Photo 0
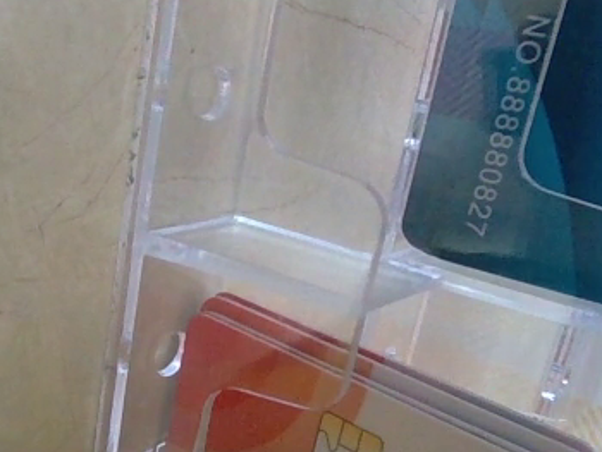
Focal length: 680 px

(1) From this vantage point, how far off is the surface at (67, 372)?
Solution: ~8.1 cm.
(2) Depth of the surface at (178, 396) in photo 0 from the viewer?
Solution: ~9.6 cm.
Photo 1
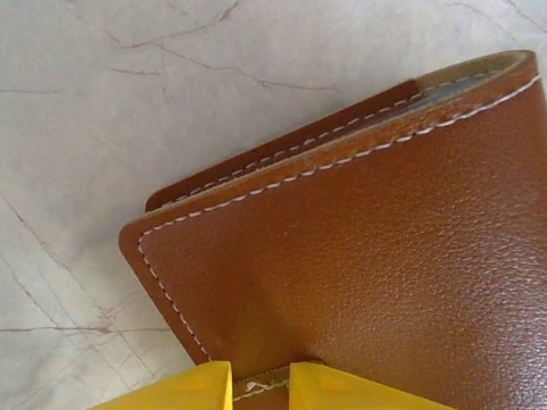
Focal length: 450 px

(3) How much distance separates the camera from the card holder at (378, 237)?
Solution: ~7.5 cm.
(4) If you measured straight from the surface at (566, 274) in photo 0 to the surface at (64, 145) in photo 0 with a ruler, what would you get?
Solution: ~6.5 cm.
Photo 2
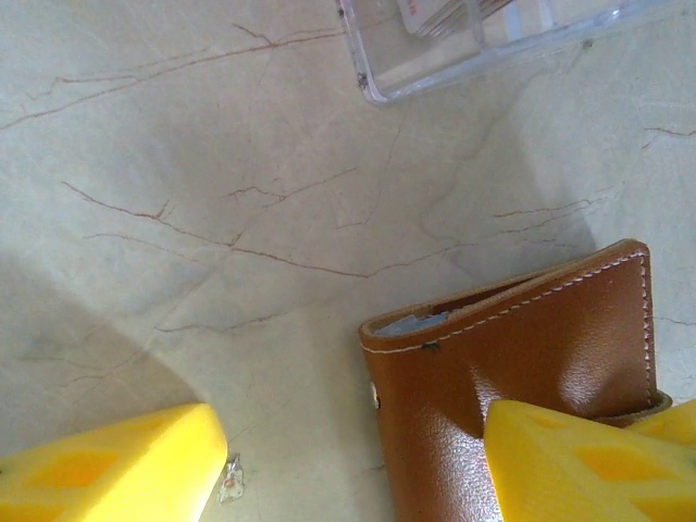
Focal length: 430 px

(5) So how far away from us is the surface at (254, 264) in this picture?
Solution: ~8.8 cm.
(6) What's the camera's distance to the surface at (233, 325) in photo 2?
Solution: ~8.8 cm.
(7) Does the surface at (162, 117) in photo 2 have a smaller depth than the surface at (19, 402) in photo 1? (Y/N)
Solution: Y.
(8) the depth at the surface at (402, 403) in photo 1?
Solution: ~7.1 cm.
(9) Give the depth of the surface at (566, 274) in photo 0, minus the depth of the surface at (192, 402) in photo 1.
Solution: 2.1 cm.
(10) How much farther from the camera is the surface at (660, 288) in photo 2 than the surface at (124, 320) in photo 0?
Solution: 4.2 cm.
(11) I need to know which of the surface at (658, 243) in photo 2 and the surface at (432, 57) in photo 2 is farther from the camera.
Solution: The surface at (658, 243) in photo 2.
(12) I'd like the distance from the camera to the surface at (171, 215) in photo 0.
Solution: ~9.0 cm.
